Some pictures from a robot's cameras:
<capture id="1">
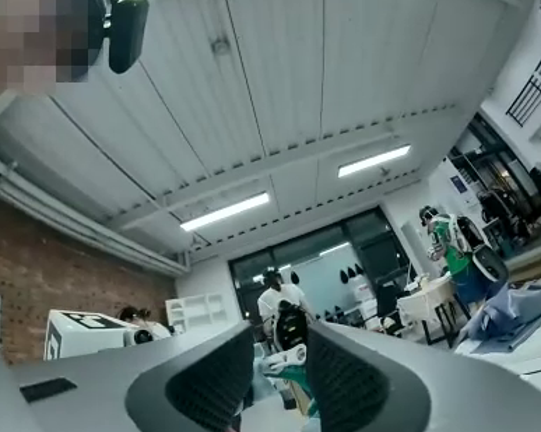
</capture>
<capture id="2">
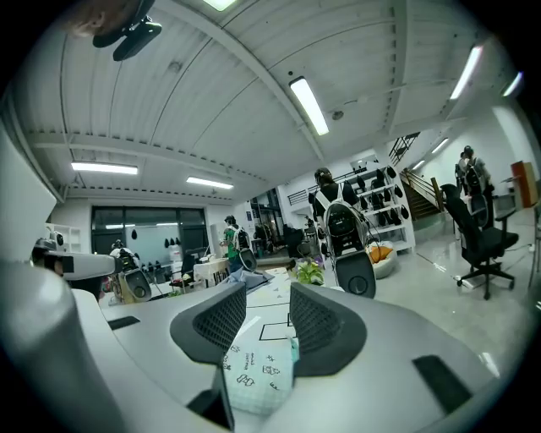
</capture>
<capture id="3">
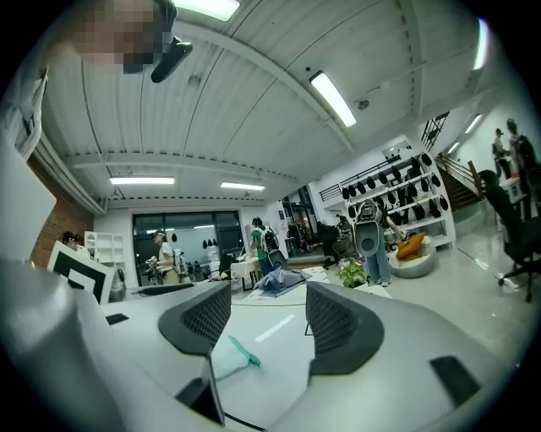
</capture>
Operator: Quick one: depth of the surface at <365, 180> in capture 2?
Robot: 2.36 m
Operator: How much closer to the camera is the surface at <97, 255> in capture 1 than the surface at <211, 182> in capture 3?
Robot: 0.74 m
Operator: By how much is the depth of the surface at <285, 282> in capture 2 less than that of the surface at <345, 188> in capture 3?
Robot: 1.55 m
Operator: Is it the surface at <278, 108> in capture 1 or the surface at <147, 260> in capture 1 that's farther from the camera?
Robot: the surface at <147, 260> in capture 1
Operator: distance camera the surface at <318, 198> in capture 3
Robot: 6.23 m
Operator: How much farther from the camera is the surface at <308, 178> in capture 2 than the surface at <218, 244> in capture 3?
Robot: 1.60 m
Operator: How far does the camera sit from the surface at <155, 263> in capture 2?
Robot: 2.75 m
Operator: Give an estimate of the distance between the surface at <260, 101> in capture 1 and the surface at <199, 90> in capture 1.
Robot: 0.58 m
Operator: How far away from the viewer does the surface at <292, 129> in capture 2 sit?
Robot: 2.07 m
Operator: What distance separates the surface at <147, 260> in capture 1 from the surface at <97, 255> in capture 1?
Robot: 0.78 m
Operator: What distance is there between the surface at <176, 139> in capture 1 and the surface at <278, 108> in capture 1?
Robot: 1.06 m
